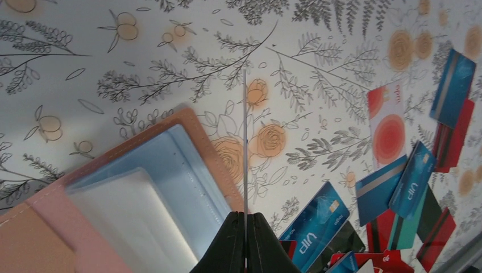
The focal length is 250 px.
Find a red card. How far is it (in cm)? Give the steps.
Position in the image: (378, 227)
Opposite edges: (372, 252), (382, 213)
Apparent span = √((382 - 372)² + (252 - 213)²) = 40 px
Actual span ≈ 4.7 cm
Distance from the camera = focal length × actual span / apparent span = 250 × 4.7 / 40 = 29.4 cm
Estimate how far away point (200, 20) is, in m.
0.16
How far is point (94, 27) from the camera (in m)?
0.13
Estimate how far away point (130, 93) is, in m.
0.15
